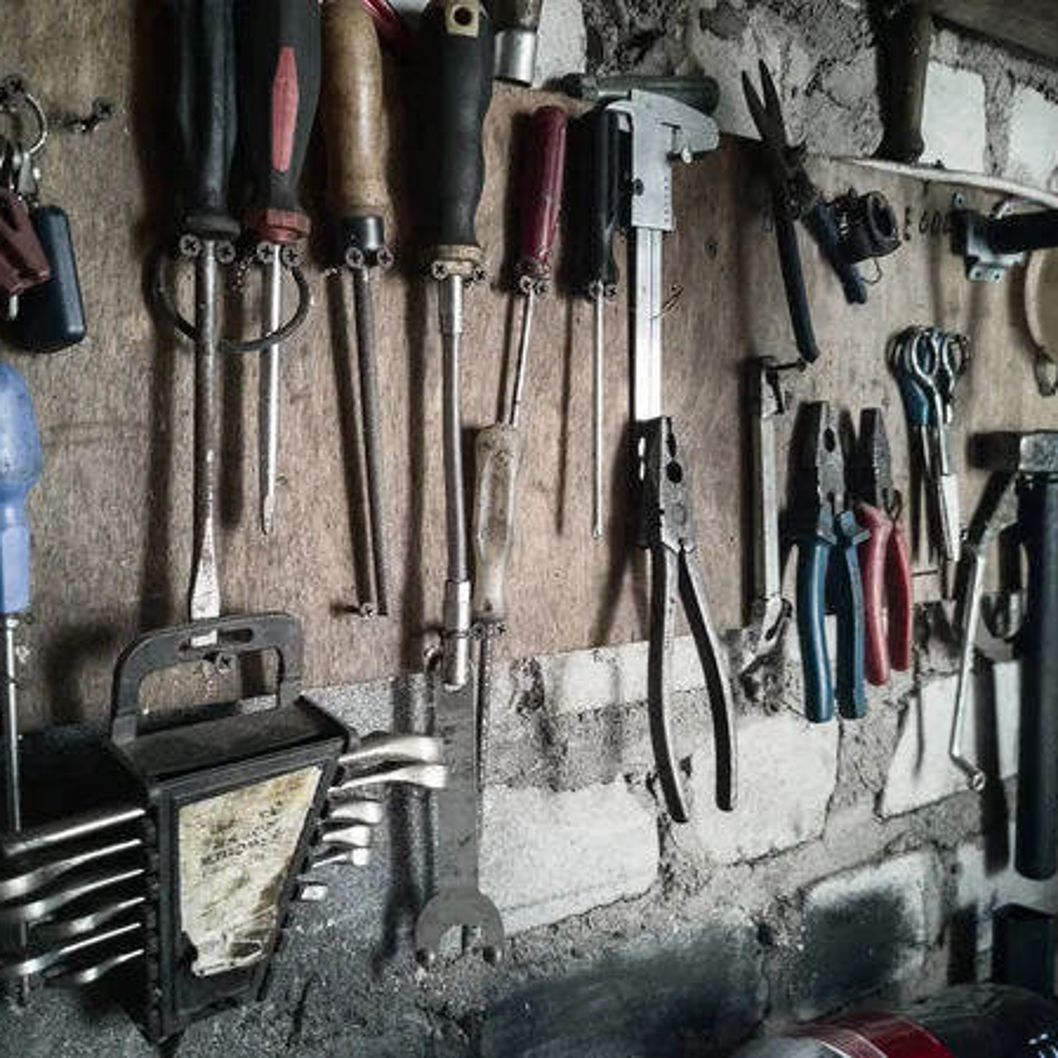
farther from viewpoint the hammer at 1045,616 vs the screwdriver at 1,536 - the hammer
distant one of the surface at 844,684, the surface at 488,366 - the surface at 844,684
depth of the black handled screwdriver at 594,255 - 0.639 meters
